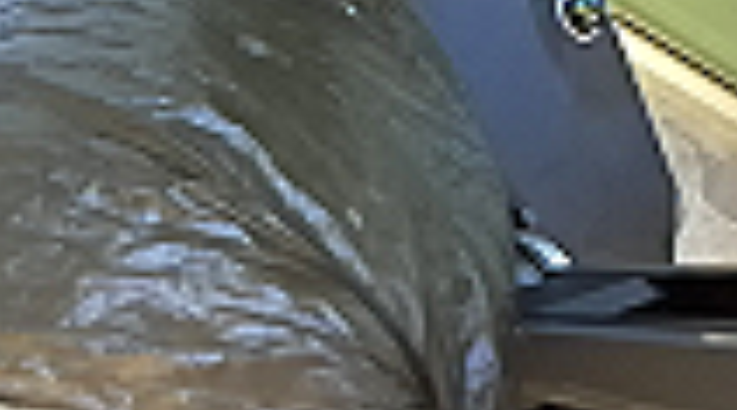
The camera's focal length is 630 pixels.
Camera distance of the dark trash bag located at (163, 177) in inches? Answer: 5.3
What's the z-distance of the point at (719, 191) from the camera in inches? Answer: 46.7
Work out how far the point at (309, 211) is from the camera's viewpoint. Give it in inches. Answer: 5.5
